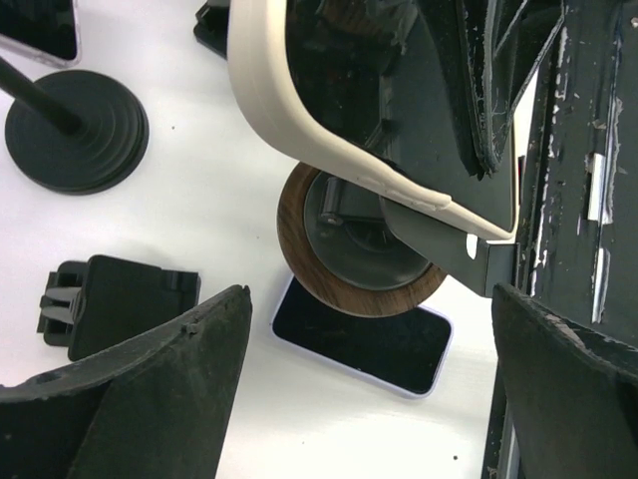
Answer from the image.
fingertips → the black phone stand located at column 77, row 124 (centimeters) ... 34.8
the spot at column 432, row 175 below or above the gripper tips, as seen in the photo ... above
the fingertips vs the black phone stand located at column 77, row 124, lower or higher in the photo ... lower
